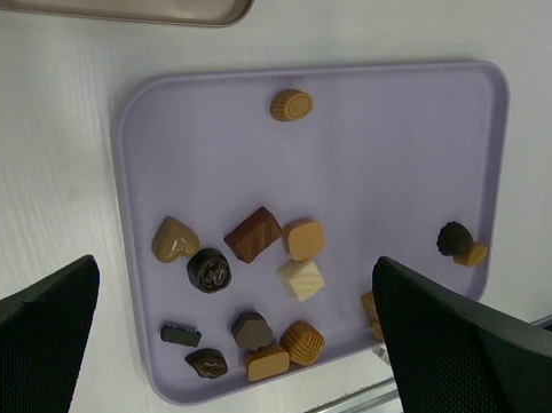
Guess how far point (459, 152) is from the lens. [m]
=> Close to 0.373 meters.
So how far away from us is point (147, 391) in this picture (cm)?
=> Maybe 30.0 centimeters.
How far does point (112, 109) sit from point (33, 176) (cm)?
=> It comes to 5.7 centimeters.
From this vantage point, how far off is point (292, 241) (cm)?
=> That's 31.0 centimeters.
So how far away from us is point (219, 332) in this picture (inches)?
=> The camera is 12.3 inches from point (219, 332).
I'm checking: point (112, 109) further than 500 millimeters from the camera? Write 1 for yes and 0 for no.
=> 0
